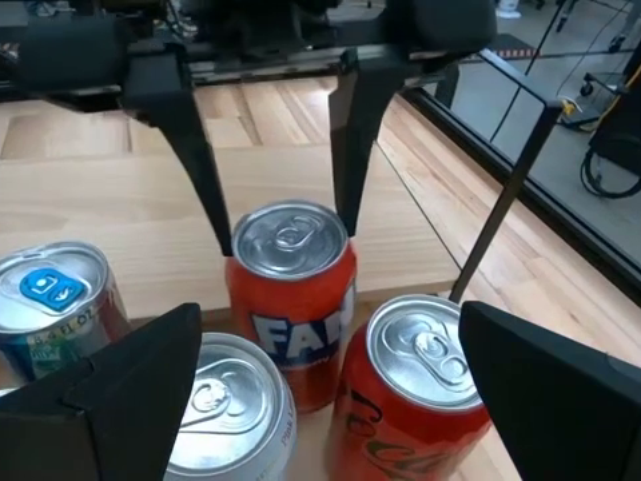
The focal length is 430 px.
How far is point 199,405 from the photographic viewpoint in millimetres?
147

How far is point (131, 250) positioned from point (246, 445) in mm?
204

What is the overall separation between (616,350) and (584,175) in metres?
2.049

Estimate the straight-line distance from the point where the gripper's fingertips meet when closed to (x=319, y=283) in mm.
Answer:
79

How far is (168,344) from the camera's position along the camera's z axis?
82mm

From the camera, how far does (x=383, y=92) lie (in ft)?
0.614

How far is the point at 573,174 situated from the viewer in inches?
82.61

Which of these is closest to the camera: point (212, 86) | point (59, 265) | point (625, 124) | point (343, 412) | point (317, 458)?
point (59, 265)

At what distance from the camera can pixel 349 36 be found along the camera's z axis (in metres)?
0.188

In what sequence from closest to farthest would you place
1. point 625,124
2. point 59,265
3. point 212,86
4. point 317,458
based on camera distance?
1. point 59,265
2. point 317,458
3. point 212,86
4. point 625,124

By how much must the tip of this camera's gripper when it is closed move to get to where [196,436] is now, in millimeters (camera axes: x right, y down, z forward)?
(-45, 46, 31)

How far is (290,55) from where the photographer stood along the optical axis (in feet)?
0.609

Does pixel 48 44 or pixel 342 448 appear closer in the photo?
pixel 48 44

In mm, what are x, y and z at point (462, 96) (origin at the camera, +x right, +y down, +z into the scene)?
(841, -855, 2629)

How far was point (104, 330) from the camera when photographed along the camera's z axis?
0.172 m

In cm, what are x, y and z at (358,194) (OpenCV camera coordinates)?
(1.7, -2.2, 20.5)

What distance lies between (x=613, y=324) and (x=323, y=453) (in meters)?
0.262

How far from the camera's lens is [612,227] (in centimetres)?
180.9

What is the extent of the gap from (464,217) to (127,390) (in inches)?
16.37

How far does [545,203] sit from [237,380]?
1.303 feet

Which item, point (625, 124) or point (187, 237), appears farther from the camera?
point (625, 124)

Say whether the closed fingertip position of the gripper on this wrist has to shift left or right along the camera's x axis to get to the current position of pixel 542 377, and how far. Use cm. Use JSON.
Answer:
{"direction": "right", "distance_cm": 3.6}

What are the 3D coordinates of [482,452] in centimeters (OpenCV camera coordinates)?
(9.8, 12.8, 26.7)

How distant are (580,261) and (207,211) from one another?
36.5 centimetres

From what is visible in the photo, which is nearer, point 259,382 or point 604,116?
point 259,382

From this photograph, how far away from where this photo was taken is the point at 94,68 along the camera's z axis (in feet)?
0.494

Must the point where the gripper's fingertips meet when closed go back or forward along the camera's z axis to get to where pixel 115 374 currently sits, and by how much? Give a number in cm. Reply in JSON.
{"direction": "back", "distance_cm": 4.4}
